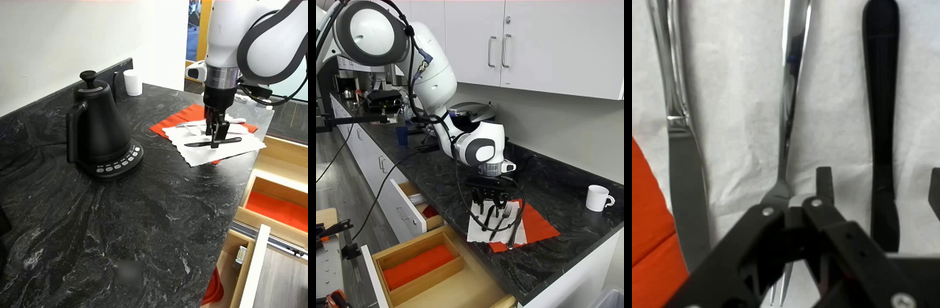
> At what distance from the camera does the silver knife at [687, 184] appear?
roughly 18.3 centimetres
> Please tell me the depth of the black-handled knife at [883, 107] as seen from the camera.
roughly 15.4 centimetres
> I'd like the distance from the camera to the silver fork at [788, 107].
roughly 16.3 centimetres
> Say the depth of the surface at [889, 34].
roughly 14.2 centimetres
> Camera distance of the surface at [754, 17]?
roughly 15.2 centimetres
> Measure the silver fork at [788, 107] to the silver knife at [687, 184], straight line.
roughly 7.2 centimetres
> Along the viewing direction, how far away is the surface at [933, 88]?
roughly 15.0 centimetres
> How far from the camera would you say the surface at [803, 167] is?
roughly 17.4 centimetres
